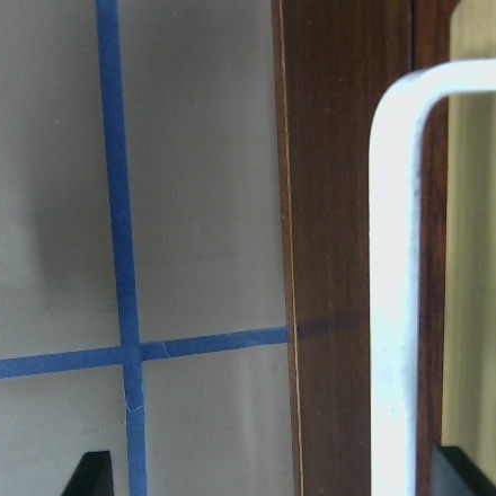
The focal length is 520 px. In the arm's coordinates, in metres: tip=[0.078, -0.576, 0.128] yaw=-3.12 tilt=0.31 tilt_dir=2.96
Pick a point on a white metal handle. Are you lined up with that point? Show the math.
White metal handle: pixel (406, 104)
Where the gripper would land: (178, 338)
Offset right in the image ≈ 0.025 m
Offset up in the image ≈ 0.101 m
Image right, in the arm's axes = (cos(yaw), sin(yaw)) = (cos(-3.12), sin(-3.12)) = (-1.000, -0.022)
Image up, in the arm's axes = (-sin(yaw), cos(yaw)) = (0.022, -1.000)
Move = offset right · image right + offset up · image up = 0.025 · (-1.000, -0.022) + 0.101 · (0.022, -1.000) = (-0.023, -0.102) m
Goal = tip + move = (0.078, -0.576) + (-0.023, -0.102) = (0.055, -0.678) m
Length of the move = √((-0.023)² + (-0.102)²) = 0.105 m
Lined up (within 0.02 m)? 0.105 ≥ 0.02, so no
